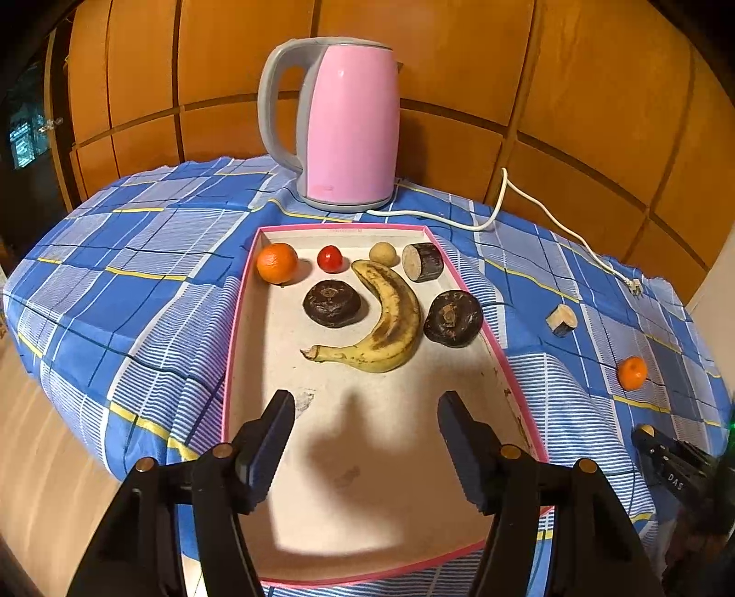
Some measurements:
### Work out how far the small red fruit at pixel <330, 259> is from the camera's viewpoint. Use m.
0.261 m or so.

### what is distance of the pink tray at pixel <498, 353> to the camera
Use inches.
The pink tray at pixel <498, 353> sits about 7.7 in away.

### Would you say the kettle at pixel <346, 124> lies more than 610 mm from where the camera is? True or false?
false

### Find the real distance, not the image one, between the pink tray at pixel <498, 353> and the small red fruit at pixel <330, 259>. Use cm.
Around 17.0 cm, point to point.

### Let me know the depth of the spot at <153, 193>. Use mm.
418 mm or so.

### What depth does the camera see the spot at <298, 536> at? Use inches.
It's roughly 4.8 in from the lens.

